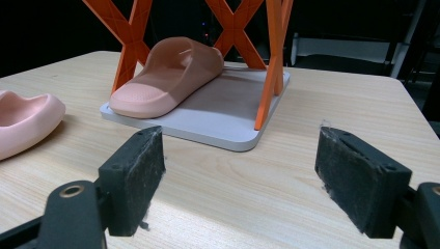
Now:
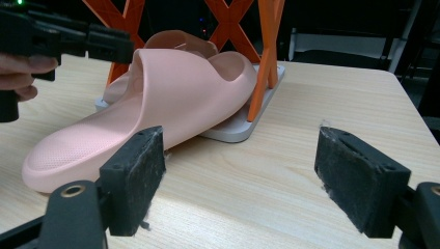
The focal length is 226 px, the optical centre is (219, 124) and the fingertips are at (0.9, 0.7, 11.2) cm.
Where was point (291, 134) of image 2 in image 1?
[298, 143]
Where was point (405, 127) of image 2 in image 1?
[412, 135]
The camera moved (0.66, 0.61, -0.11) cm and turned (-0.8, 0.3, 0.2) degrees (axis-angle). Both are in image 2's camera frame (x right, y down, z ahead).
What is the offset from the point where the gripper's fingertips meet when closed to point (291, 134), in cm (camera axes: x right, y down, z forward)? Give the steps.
Same point in image 1: (298, 143)
Lens distortion: small
Without the rotation = (298, 143) rotated by (0.8, -0.3, -0.2) degrees = (297, 140)
Shift in x = 297 - 291 = 6 px, too small to triangulate
Depth ≈ 26.7 cm
Right of the camera = (x - centre x) × depth / focal length = (291 - 219) × 26.7 / 226 = 8.5 cm
Down from the camera = (y - centre y) × depth / focal length = (134 - 124) × 26.7 / 226 = 1.2 cm
From the fingertips = (right, down, depth) - fingertips = (8.5, 1.2, 26.7) - (0.9, 0.7, 11.2) = (7.6, 0.5, 15.5) cm
Between the fingers? no
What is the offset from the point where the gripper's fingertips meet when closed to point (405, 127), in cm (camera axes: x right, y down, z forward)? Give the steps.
Same point in image 1: (412, 135)
Lens distortion: small
Without the rotation = (412, 135) rotated by (0.8, -0.3, -0.2) degrees = (410, 131)
Shift in x = 410 - 405 = 5 px, too small to triangulate
Depth ≈ 27.2 cm
Right of the camera ≈ 22.6 cm
Down from the camera ≈ 0.3 cm
From the fingertips = (right, down, depth) - fingertips = (22.6, 0.3, 27.2) - (0.9, 0.7, 11.2) = (21.7, -0.4, 16.0) cm
Between the fingers? no
